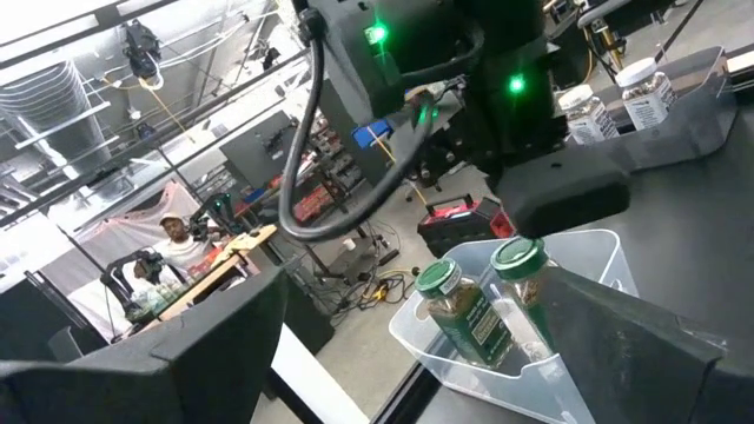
Q: Along the approach direction, how far must the gripper still advance to reach the green-lidded jar at (460,306)? (in cm) Leave out the unit.
A: 19.7
Q: Is it a move to the right to line the TCP up with the green-lidded jar at (460,306)?
A: Yep.
